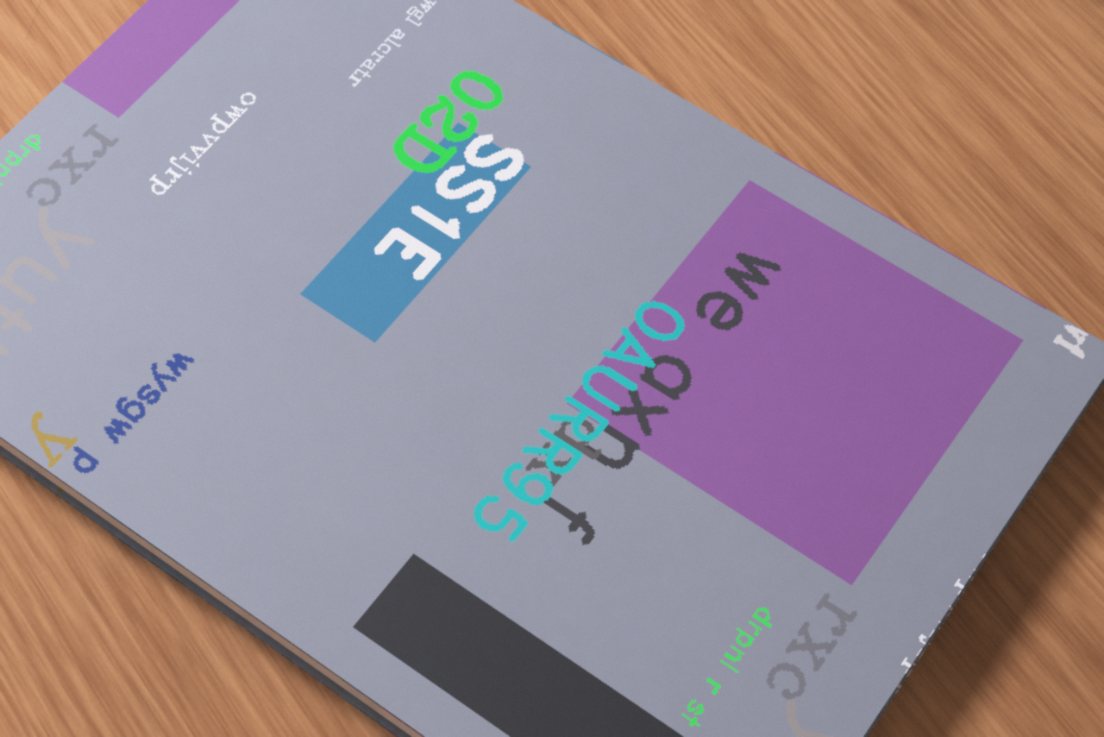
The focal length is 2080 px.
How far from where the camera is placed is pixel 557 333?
0.430m

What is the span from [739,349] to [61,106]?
0.158 metres

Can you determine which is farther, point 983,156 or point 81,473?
point 983,156

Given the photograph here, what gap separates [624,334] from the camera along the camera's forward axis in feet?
1.412

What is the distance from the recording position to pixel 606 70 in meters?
0.464

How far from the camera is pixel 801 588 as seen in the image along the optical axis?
403mm

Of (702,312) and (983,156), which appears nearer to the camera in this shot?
(702,312)

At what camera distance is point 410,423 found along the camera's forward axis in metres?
0.419

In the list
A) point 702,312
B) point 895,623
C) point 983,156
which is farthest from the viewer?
point 983,156

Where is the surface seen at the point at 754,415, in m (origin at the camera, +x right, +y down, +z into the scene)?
(0.041, 0.010, 0.422)

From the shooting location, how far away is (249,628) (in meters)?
0.408

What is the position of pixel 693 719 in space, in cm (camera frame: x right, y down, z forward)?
(2.6, 6.6, 38.9)

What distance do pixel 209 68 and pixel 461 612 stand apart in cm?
14.2

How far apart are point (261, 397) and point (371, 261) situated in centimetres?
3.9

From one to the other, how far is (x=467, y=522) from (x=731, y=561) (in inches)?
2.05

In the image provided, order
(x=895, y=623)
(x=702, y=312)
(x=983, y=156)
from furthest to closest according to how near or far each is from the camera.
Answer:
(x=983, y=156)
(x=702, y=312)
(x=895, y=623)

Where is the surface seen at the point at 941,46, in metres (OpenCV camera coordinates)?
(0.091, -0.075, 0.486)

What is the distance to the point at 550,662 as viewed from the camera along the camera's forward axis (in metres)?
0.394

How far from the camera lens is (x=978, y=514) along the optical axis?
41.2 centimetres

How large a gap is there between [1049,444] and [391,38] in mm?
170

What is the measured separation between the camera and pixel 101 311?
43.0cm

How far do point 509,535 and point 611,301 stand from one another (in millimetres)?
58
